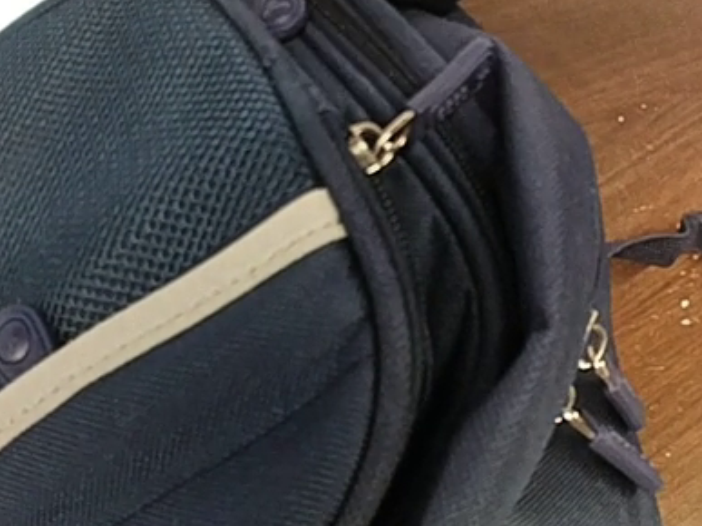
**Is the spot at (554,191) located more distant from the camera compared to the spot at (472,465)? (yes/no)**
yes

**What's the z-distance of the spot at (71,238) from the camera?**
9.7cm

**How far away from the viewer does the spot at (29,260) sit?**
9.6cm

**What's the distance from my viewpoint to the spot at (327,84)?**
11.0cm

